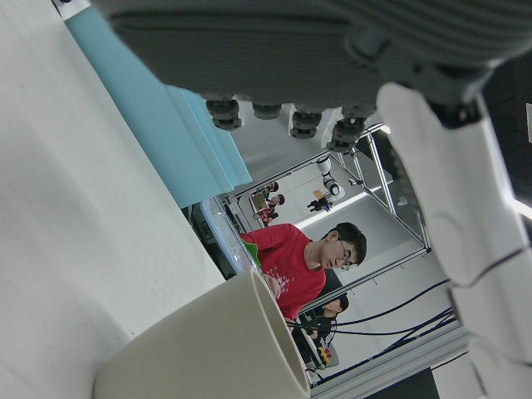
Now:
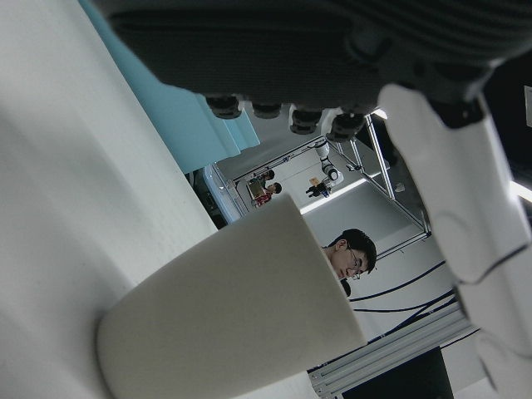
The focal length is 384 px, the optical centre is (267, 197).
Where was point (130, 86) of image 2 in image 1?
[133, 130]
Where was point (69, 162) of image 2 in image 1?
[75, 229]
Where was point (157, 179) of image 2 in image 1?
[154, 222]
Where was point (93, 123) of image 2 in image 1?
[97, 183]
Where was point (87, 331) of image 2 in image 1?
[86, 382]
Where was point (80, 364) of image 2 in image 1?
out of view
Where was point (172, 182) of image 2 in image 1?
[168, 221]
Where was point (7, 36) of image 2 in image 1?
[26, 123]
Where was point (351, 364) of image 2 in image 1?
[338, 387]
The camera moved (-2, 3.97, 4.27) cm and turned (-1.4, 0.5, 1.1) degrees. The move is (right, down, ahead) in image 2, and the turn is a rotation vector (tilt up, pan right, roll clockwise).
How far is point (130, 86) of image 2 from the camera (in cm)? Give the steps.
Match in image 1: (133, 130)
Lens distortion: small
Corrected for the turn = (133, 130) rotated by (1.4, -0.5, -1.1) degrees = (127, 123)
Disparity in y = 123 - 86 = 37 px
Pixels from centre = 123 - 197 = -74 px
Depth = (focal length * move down - pixels from centre * move ahead) / disparity = (384 * 3.97 - (-74) * 4.27) / 37 = (1524.48 - (-315.98)) / 37 = 1840.46 / 37 = 49.7 cm
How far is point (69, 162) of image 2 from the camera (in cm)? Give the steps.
Match in image 1: (75, 229)
Lens distortion: small
Corrected for the turn = (75, 229) rotated by (1.4, -0.5, -1.1) degrees = (72, 223)
Disparity in y = 223 - 162 = 61 px
Pixels from centre = 223 - 197 = 26 px
Depth = (focal length * move down - pixels from centre * move ahead) / disparity = (384 * 3.97 - 26 * 4.27) / 61 = (1524.48 - 111.02) / 61 = 1413.46 / 61 = 23.2 cm
